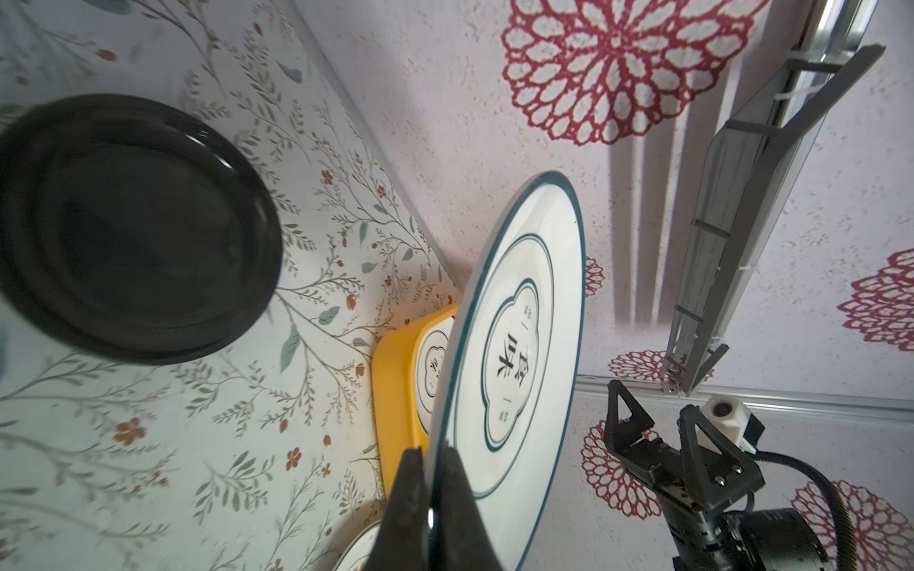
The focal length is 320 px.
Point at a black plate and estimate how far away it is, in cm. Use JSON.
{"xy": [141, 241], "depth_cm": 19.3}
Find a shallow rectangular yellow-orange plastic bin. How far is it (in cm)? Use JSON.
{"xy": [401, 435], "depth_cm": 34.0}
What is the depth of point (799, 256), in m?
0.431
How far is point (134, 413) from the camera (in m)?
0.194
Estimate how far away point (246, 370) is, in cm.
25.4
